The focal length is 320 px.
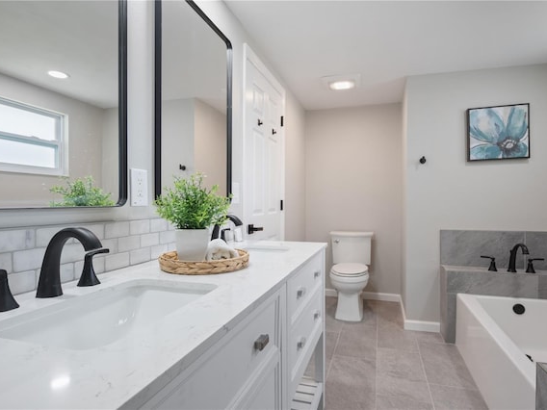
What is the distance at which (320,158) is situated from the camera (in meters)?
3.93

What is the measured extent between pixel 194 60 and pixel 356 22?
1.15 m

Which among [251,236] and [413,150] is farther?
[413,150]

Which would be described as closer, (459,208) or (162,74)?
(162,74)

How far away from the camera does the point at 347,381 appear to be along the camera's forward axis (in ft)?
6.73

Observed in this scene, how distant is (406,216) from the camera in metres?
2.93

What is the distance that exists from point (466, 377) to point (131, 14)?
2.72m

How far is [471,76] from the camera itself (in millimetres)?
2748

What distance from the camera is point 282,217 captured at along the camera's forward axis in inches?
115

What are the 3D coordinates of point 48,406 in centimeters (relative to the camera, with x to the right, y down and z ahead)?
(-25, 23, 36)

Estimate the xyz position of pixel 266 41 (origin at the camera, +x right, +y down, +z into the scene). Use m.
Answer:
(-0.05, -1.18, 2.30)

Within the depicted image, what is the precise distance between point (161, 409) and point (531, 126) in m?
3.29

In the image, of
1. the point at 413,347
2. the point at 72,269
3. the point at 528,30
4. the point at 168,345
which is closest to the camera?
the point at 168,345

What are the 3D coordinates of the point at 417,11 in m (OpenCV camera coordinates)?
(0.87, -1.17, 1.91)

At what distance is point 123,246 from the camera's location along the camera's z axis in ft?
3.72

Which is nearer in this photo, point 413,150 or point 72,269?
point 72,269

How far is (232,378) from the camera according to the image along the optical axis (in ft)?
2.28

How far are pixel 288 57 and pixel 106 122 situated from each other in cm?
185

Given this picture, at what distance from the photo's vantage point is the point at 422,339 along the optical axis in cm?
268

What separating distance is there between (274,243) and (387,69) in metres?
1.94

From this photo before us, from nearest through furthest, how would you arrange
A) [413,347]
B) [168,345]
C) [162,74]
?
[168,345] → [162,74] → [413,347]

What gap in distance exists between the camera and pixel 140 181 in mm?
1224

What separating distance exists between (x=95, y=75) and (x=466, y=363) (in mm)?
2737
